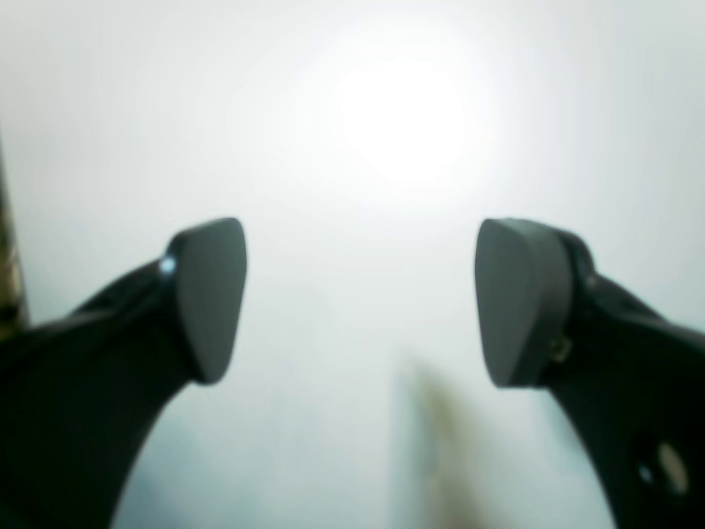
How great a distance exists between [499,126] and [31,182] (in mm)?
375

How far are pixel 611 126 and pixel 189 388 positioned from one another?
0.891 ft

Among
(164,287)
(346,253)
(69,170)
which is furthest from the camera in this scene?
(69,170)

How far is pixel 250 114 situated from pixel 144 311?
0.19 metres

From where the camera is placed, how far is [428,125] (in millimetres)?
190

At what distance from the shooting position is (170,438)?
0.27 meters

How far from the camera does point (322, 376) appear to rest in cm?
21.5

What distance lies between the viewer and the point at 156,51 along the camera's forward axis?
0.894 ft

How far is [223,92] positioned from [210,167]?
4.5cm

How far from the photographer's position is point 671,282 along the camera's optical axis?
14.8 cm

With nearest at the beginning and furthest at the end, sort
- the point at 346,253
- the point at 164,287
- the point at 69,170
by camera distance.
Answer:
1. the point at 164,287
2. the point at 346,253
3. the point at 69,170

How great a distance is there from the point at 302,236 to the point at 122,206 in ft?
0.51

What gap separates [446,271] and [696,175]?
0.10 m

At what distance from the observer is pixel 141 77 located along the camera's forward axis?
0.28 meters

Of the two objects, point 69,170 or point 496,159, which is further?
point 69,170

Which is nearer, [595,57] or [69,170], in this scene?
[595,57]

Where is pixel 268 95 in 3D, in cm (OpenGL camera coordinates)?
(-4.8, 9.6, -23.0)

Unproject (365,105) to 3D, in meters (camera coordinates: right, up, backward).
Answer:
(0.007, 0.081, -0.205)

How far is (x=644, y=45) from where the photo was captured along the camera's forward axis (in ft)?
0.50

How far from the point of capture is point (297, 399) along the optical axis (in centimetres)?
22.2

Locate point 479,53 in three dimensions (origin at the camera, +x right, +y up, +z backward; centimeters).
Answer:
(5.8, 9.6, -18.0)

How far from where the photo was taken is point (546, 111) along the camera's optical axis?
0.550 ft

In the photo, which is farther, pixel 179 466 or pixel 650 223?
pixel 179 466
